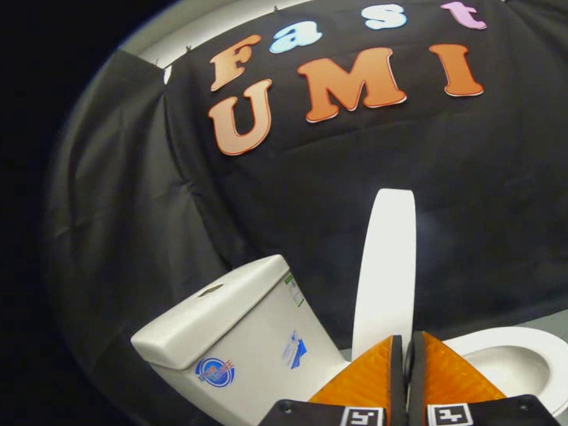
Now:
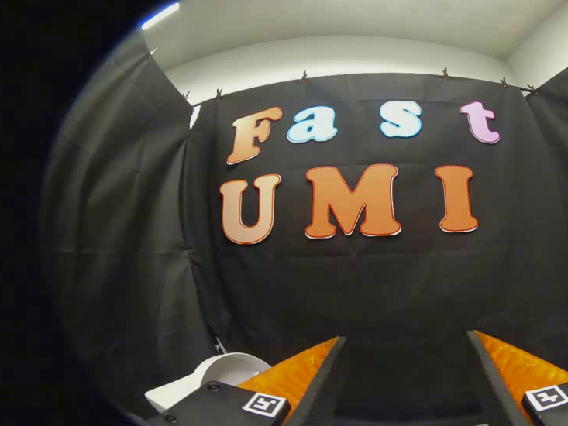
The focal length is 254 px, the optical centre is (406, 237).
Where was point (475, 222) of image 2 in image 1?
[480, 87]
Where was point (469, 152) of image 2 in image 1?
[460, 36]
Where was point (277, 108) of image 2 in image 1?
[254, 36]
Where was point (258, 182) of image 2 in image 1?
[248, 92]
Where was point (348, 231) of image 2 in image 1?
[351, 107]
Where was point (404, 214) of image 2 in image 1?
[406, 86]
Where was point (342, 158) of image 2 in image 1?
[331, 52]
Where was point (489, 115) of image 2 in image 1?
[471, 10]
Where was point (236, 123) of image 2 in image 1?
[214, 59]
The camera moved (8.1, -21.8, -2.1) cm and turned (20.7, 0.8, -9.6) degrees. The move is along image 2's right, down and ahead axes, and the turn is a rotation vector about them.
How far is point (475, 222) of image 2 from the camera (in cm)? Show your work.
Same point in image 1: (480, 87)
Lens distortion: too large to triangulate
Depth by eye ≈ 105.0 cm
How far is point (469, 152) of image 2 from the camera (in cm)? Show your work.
Same point in image 1: (460, 36)
Lens distortion: too large to triangulate
Depth by eye ≈ 113.5 cm
